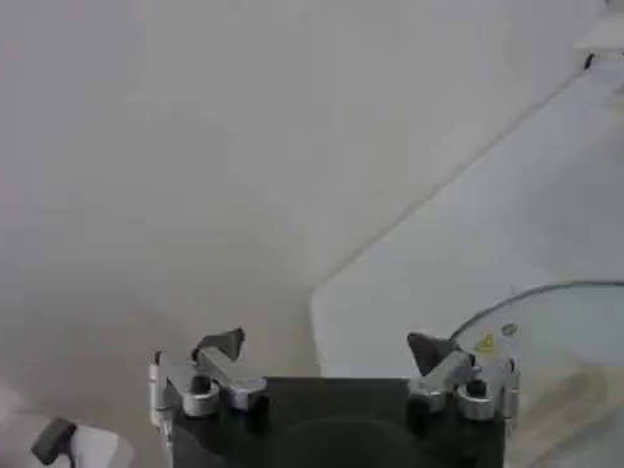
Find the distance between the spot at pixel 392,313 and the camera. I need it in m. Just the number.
0.548
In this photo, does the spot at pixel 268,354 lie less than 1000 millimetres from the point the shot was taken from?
yes
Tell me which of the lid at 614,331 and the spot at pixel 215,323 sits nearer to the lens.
lid at 614,331
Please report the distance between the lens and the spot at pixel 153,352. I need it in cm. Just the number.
77.6
